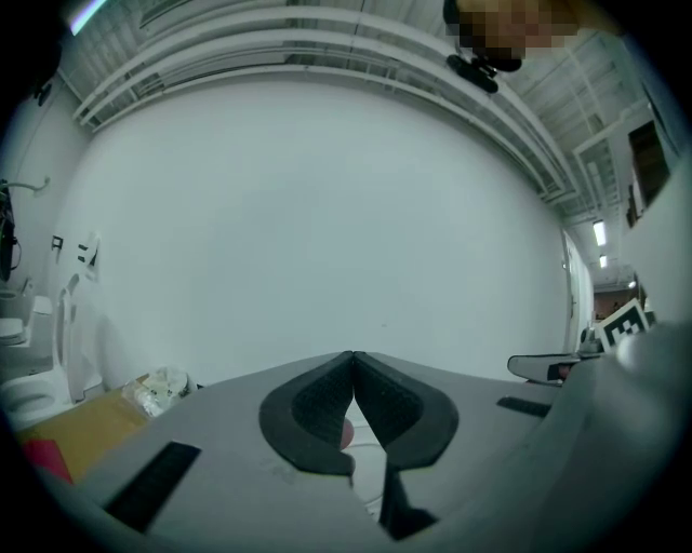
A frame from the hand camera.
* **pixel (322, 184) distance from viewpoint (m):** 0.605
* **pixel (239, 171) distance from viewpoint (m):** 0.550
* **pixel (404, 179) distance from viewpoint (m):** 0.680
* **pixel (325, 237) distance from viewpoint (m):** 0.579
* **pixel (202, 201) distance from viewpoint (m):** 0.507
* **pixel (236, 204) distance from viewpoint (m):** 0.533
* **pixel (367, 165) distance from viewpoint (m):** 0.654
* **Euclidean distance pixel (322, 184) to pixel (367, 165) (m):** 0.232
